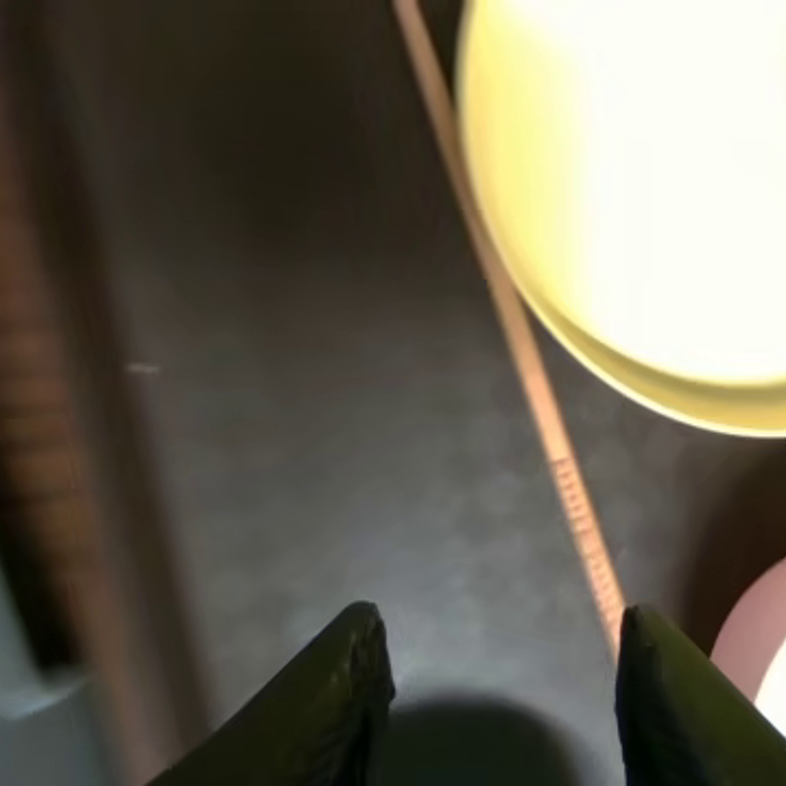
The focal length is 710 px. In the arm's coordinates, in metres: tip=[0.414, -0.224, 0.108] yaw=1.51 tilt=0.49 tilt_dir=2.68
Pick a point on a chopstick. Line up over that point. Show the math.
Chopstick: pixel (531, 394)
Where the gripper would land: (408, 507)
Gap right in the picture ~ 0.036 m
Gap up in the picture ~ 0.033 m
Picture right, in the arm's axes = (cos(yaw), sin(yaw)) = (cos(1.51), sin(1.51)) = (0.061, 0.998)
Picture up, in the arm's axes = (-sin(yaw), cos(yaw)) = (-0.998, 0.061)
Move = gap right * picture right + gap up * picture up = 0.036 * (0.061, 0.998) + 0.033 * (-0.998, 0.061) = (-0.031, 0.038) m
New position = tip + move = (0.414, -0.224) + (-0.031, 0.038) = (0.383, -0.186) m
Distance to move = sqrt((-0.031)**2 + 0.038**2) = 0.049 m
Lined up to begin with (within 0.02 m)? 0.049 >= 0.02, so no
